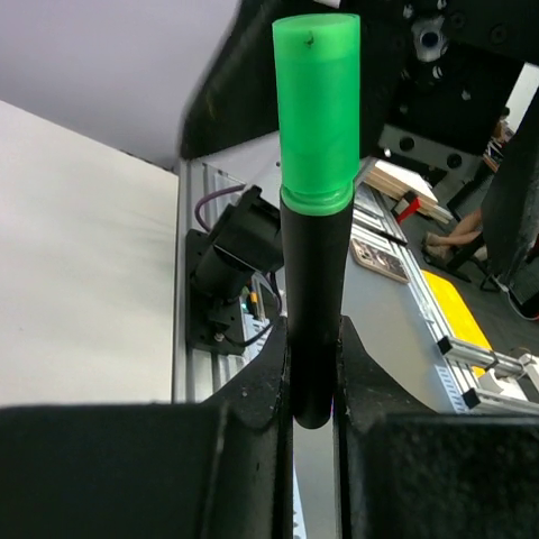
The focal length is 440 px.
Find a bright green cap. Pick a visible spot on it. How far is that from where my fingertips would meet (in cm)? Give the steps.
Where the fingertips would meet: pixel (313, 326), depth ≈ 14.9 cm
Bright green cap: pixel (316, 45), depth ≈ 7.5 cm
Forward = object depth - fingertip depth = 7.5 - 14.9 = -7.4 cm
Right of the fingertips ≈ 0.1 cm
Down from the fingertips ≈ -5.7 cm
Distance = √(forward² + right² + down²) = √((-7.4)² + 0.1² + (-5.7)²) = 9.3 cm
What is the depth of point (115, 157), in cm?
64.1
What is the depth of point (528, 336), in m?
4.050
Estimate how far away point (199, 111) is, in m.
0.114
